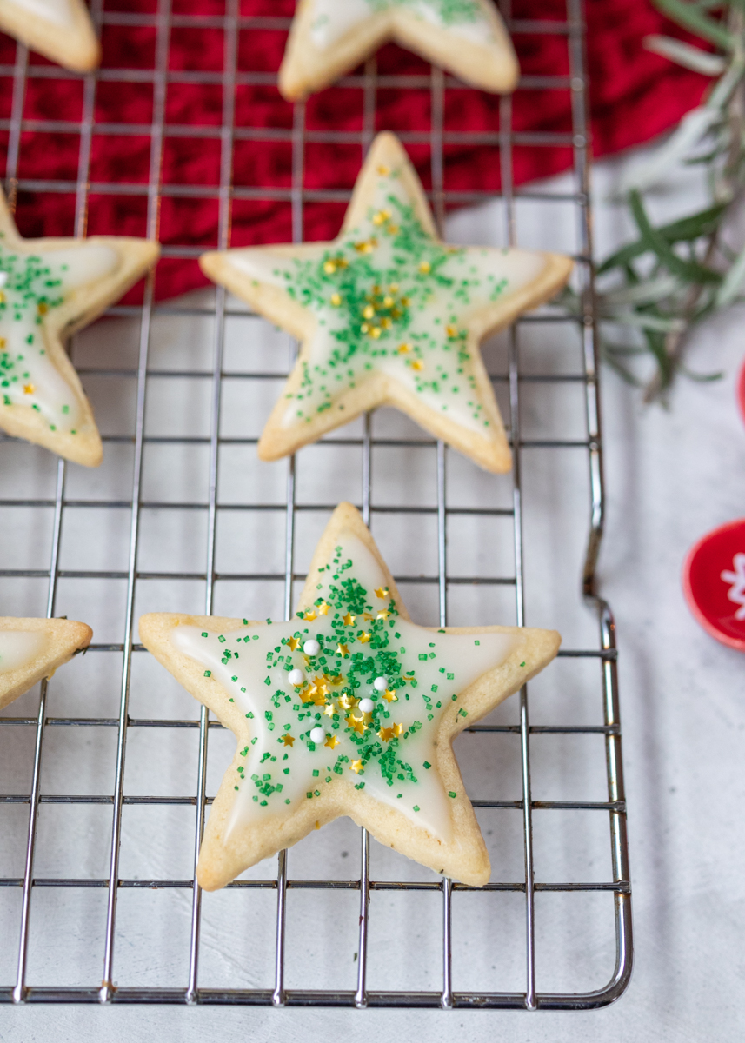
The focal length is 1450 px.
1. Can you measure the frosted star cookie at (343, 714) to the green rosemary leaf at (668, 235), in millimetres? Answer in JSON.
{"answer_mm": 133}
2. Of the two, the green rosemary leaf at (668, 235) and the frosted star cookie at (343, 714), which is closest to the camera? Answer in JSON.
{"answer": "frosted star cookie"}
3. How far into the scene is point (192, 52), counting from the camera, in millimetres? Answer in JSON.
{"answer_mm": 345}
4. I'm wondering how far point (348, 295) is from point (553, 23). (Unit: millimetres) Answer in JSON.
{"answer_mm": 95}
5. How far is point (553, 23) from where the picture was taken, in millimetres? Answer in JSON.
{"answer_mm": 347}
6. Please determine how far apart point (192, 52) and point (704, 401) are. (Unit: millimetres) Answer in JSON.
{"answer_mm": 146}
7. What depth does the camera see point (348, 295) at, in millimetres? Answer in JSON.
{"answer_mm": 306}
